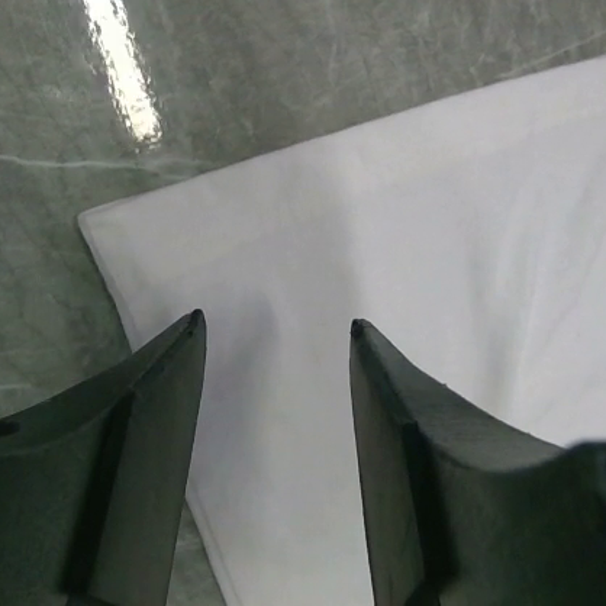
Relative to the TCP, is the white cloth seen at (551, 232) off to the right? Return JSON.
Answer:
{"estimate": true}
How far must the end effector move forward until its tips are level with the white cloth (cm)? Return JSON.
Answer:
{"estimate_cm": 8.8}
